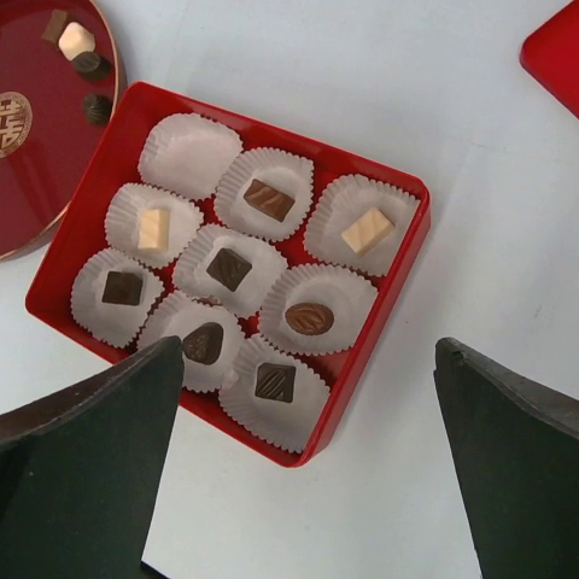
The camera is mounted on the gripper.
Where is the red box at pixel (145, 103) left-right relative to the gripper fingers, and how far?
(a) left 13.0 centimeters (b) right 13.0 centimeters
(a) left 13.0 centimeters
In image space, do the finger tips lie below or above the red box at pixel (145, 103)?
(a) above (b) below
(b) below
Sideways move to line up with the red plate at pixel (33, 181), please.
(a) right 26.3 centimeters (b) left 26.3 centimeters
(b) left 26.3 centimeters
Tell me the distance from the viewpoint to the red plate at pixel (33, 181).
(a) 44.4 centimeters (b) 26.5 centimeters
(a) 44.4 centimeters
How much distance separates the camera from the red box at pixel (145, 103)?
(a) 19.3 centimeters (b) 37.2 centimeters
(b) 37.2 centimeters
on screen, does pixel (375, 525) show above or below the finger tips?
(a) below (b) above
(a) below
